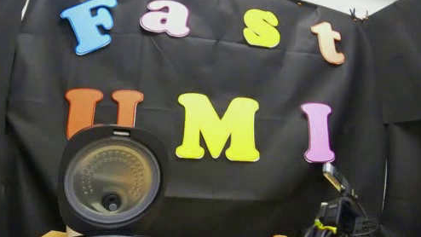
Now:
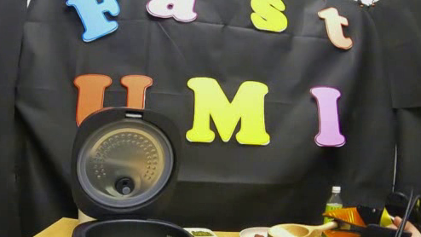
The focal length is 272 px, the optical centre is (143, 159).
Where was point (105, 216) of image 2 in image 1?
[91, 231]
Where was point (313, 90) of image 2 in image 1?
[303, 106]
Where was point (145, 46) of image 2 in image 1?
[137, 61]
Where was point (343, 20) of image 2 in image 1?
[336, 35]
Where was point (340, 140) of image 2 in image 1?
[330, 156]
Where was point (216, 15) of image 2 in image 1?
[209, 30]
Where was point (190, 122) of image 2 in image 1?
[180, 138]
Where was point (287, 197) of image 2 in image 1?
[276, 212]
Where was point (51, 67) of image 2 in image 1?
[43, 80]
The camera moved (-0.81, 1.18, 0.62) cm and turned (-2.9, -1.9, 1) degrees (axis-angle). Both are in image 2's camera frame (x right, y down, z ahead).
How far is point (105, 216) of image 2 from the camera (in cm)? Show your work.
In image 1: (91, 231)
Lens distortion: too large to triangulate
Depth ≈ 54.6 cm
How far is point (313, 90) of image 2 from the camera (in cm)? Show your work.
In image 1: (303, 106)
Lens distortion: too large to triangulate
Depth ≈ 98.8 cm
